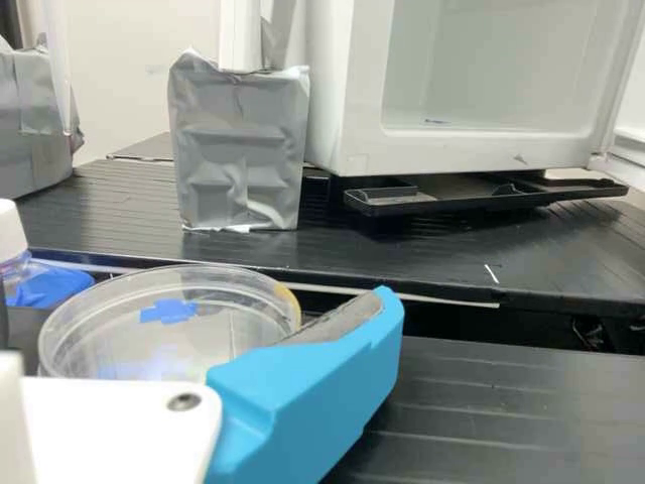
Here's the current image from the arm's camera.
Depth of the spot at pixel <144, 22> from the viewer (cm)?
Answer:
93.9
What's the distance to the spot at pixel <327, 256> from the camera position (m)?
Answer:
0.297
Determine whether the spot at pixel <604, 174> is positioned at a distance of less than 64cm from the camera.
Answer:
Yep
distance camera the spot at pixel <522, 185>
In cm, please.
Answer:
46.7
